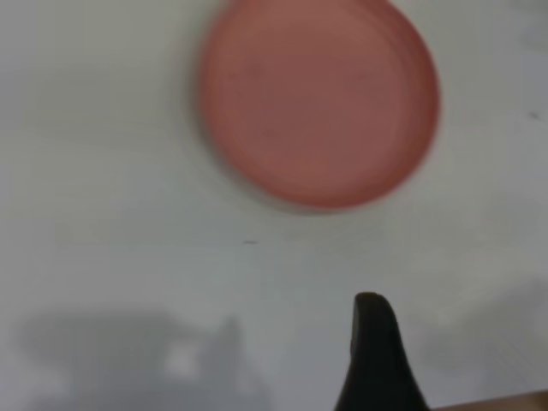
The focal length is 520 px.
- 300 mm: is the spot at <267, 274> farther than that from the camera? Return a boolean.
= True
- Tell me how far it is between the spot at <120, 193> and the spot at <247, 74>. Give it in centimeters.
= 13.6
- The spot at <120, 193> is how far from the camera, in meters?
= 0.370
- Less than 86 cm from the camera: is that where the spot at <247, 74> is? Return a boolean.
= True
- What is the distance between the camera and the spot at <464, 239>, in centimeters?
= 43.4
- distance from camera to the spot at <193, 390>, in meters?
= 0.356
